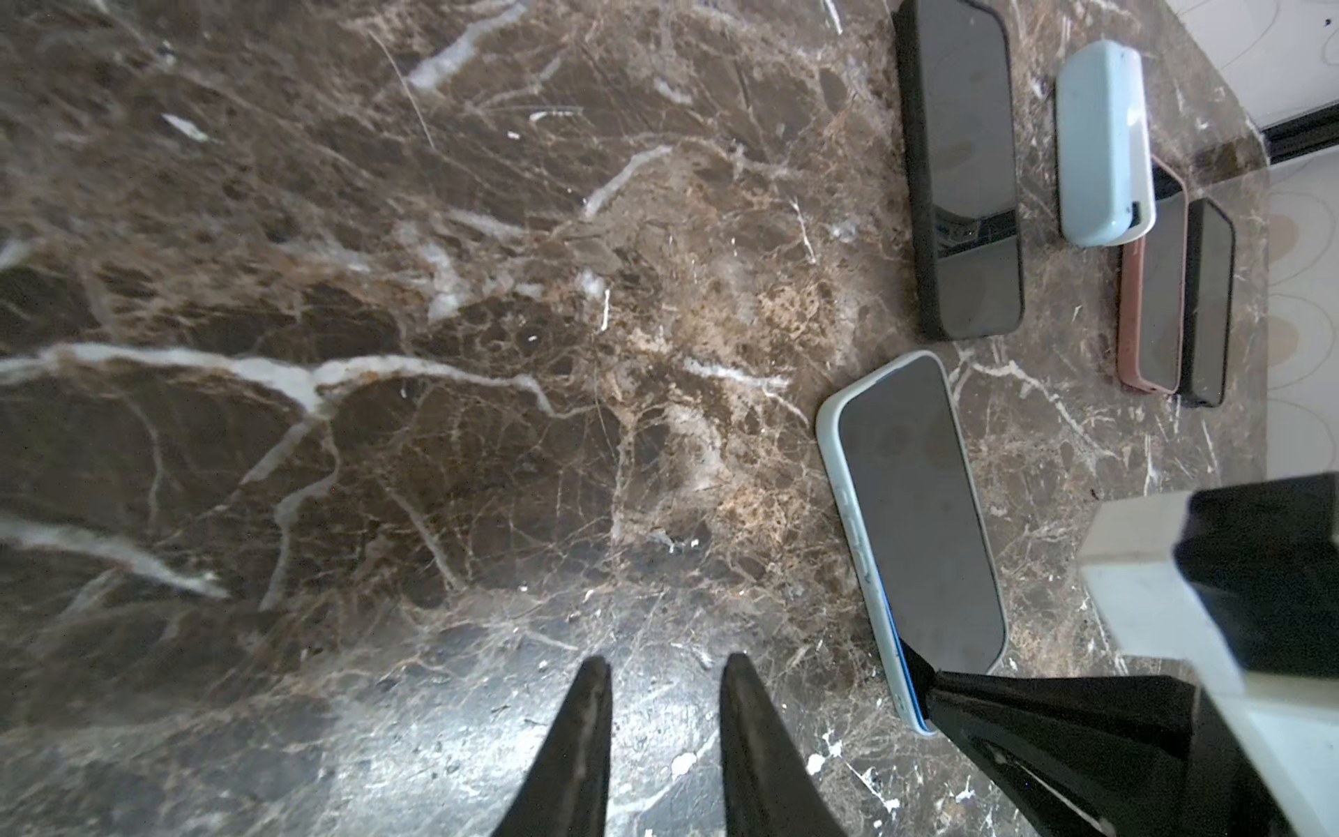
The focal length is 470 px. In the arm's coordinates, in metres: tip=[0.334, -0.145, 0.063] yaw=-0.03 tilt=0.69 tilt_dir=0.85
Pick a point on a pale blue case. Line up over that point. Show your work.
Pale blue case: pixel (849, 508)
Where the gripper would land: (572, 603)
Error right in the image: about 0.109 m
Error up in the image: about 0.021 m
Image right, in the arm's axes = (cos(yaw), sin(yaw)) = (cos(-0.03), sin(-0.03)) = (1.000, -0.030)
Image up, in the arm's axes = (-sin(yaw), cos(yaw)) = (0.030, 1.000)
Move = error right * image right + error up * image up = 0.109 * (1.000, -0.030) + 0.021 * (0.030, 1.000) = (0.110, 0.018) m
New position = tip + move = (0.334, -0.145) + (0.110, 0.018) = (0.444, -0.127) m
Length of the move = sqrt(0.110^2 + 0.018^2) = 0.111 m
Lined up before moving (within 0.02 m)? 0.111 >= 0.02, so no
